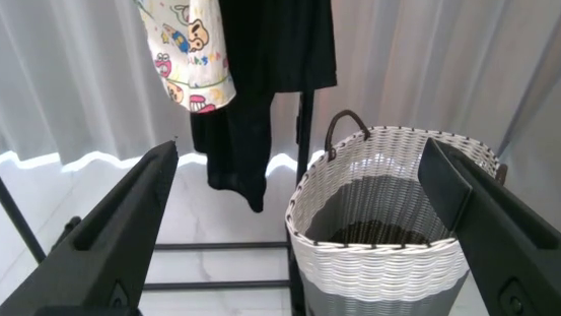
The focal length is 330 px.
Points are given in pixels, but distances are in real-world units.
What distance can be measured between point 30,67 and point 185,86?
97.5cm

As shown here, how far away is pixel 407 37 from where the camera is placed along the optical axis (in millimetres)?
1165

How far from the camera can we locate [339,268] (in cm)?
52.7

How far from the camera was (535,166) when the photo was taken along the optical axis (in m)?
1.24

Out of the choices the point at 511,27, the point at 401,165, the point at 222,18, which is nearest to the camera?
the point at 222,18

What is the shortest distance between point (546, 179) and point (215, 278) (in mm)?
1199

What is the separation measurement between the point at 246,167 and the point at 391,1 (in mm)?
801

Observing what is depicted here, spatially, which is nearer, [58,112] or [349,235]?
[349,235]

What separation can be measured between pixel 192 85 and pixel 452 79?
1117 millimetres

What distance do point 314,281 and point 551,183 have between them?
107.2 cm

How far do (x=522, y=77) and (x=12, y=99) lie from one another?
6.384 feet

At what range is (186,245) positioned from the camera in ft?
3.35

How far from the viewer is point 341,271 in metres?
0.53

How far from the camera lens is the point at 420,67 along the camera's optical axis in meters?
1.23

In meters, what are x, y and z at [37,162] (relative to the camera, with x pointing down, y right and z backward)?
(0.016, -0.981, -1.301)

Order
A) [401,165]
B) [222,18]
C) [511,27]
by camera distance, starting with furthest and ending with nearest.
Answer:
1. [511,27]
2. [401,165]
3. [222,18]

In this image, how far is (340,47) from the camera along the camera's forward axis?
1181mm

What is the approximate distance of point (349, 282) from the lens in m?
0.55

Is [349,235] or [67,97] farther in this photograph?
[67,97]

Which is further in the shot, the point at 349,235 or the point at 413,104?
the point at 413,104

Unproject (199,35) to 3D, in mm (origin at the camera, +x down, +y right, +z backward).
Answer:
(-170, -113, -456)

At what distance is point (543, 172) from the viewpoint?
120.6 centimetres

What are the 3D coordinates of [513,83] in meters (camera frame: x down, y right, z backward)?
(-0.284, 0.893, -1.271)
